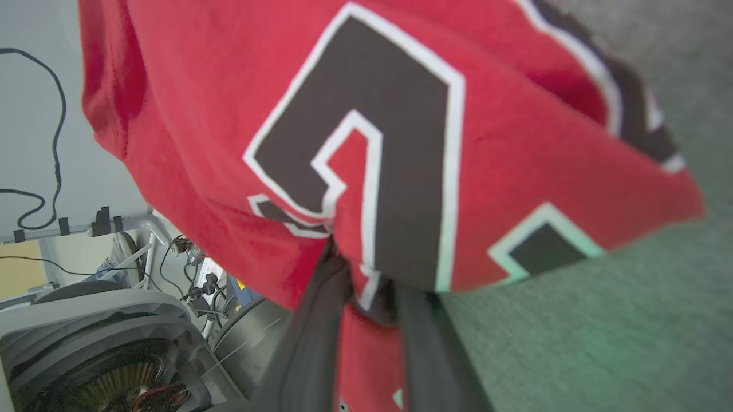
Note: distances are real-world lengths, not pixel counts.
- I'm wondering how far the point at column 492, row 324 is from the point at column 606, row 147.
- Around 2.3 inches, point to point.
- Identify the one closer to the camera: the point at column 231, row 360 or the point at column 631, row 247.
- The point at column 631, row 247 is the nearer one.
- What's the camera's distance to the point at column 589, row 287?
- I'd say 2.6 inches.
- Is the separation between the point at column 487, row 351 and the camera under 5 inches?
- Yes
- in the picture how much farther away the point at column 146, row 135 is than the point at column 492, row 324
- The point at column 146, row 135 sits 2.1 inches further back.
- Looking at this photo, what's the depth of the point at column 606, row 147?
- Maybe 2.0 inches.
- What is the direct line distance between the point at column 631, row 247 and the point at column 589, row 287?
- It's about 0.5 inches.
